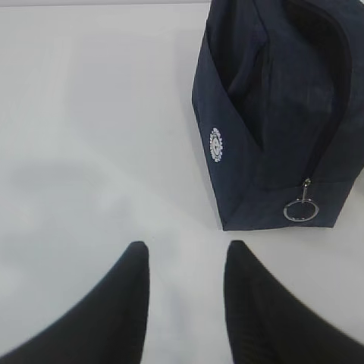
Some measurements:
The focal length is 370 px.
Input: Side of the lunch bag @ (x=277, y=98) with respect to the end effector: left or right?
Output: right
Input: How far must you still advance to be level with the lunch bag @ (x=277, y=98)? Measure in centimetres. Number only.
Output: 15.8
